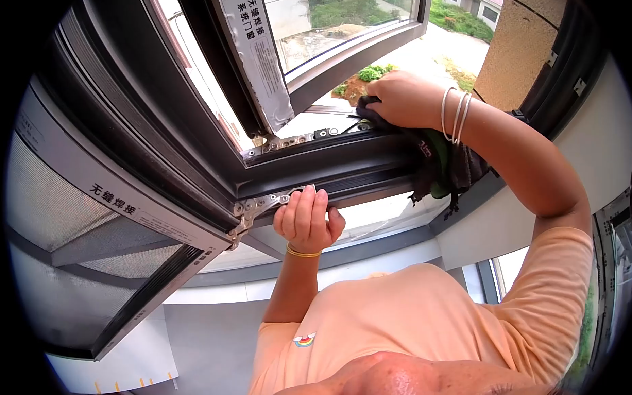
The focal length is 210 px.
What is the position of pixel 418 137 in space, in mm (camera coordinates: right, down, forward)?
(127, -76, 229)

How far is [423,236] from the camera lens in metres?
0.992

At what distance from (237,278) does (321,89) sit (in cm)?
104.7

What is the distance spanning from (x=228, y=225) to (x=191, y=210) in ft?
0.225

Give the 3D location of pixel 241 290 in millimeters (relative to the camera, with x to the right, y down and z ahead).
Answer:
(-421, 514, 1028)

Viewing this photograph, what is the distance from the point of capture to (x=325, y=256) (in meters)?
1.012

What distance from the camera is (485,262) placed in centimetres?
84.3

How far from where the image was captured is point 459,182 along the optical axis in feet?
0.800

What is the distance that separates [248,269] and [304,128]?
31.24 inches

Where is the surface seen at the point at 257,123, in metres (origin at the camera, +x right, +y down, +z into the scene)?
(-0.086, -0.108, 0.283)

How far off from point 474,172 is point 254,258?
0.973 m

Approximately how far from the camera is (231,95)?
0.750 feet

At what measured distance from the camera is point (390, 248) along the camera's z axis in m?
0.997

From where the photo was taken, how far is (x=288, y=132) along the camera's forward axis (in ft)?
1.840

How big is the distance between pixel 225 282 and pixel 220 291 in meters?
0.065

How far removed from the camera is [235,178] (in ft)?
0.954

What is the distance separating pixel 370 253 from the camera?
39.61 inches
